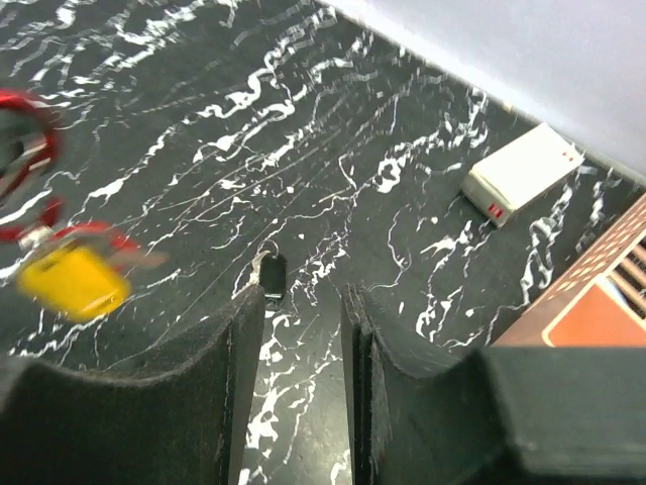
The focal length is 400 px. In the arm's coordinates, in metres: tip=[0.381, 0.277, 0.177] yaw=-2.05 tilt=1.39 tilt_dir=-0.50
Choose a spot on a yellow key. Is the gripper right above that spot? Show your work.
Yellow key: pixel (71, 280)
Where the gripper would land: (286, 376)
Offset right in the image: about -0.080 m
Offset up in the image: about -0.002 m
Image right, in the arm's axes = (cos(yaw), sin(yaw)) = (cos(-2.05), sin(-2.05)) = (-0.461, -0.887)
Image up, in the arm's axes = (-sin(yaw), cos(yaw)) = (0.887, -0.461)
Move = offset right * image right + offset up * image up = -0.080 * (-0.461, -0.887) + (-0.002) * (0.887, -0.461) = (0.035, 0.072) m
Target = tip + move = (0.381, 0.277) + (0.035, 0.072) = (0.416, 0.349) m
Distance to move = sqrt(0.035^2 + 0.072^2) = 0.080 m
Lined up (within 0.02 m)? 0.080 >= 0.02, so no
